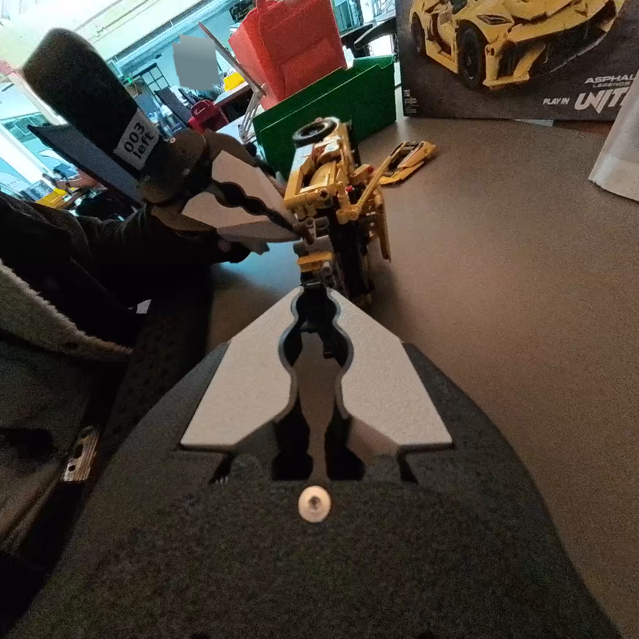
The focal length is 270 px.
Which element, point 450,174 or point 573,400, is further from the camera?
point 450,174

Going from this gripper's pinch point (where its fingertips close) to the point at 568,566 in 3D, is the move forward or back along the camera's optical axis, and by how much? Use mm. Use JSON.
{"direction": "back", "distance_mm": 107}

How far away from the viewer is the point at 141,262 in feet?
1.241

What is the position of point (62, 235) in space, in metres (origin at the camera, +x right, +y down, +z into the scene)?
(-0.303, -0.099, 0.316)

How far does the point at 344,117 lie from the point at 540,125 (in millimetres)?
331

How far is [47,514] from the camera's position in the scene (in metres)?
0.283

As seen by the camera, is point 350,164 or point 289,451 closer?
point 289,451

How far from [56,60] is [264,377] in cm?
22.5

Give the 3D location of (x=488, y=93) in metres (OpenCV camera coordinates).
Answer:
(0.243, -0.325, 0.386)

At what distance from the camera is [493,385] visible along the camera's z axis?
0.175 metres

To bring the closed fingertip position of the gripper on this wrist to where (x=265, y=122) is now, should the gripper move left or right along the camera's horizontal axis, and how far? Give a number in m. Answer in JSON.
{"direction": "left", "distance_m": 0.132}

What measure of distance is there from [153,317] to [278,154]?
39.5cm

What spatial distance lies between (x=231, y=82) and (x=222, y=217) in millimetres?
3844

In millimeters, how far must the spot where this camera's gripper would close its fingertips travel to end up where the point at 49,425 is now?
377

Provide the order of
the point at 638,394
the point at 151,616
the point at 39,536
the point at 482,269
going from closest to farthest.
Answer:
the point at 151,616 → the point at 638,394 → the point at 482,269 → the point at 39,536

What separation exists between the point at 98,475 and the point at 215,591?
0.269 meters

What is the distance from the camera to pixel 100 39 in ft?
13.835

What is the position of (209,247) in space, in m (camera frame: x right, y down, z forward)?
(-0.147, -0.096, 0.358)

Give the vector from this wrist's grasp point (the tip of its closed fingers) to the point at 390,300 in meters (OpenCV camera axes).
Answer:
(0.068, -0.003, 0.102)

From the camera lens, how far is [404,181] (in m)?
0.390

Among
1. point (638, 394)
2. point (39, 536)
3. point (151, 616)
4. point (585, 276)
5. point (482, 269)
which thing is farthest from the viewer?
point (39, 536)

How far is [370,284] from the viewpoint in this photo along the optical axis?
0.248 m

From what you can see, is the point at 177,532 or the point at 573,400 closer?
the point at 177,532

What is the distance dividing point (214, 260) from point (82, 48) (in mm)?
243

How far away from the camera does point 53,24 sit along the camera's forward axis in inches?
164.65

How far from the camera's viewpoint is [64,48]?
154 mm

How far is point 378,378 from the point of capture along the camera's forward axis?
8.1 centimetres
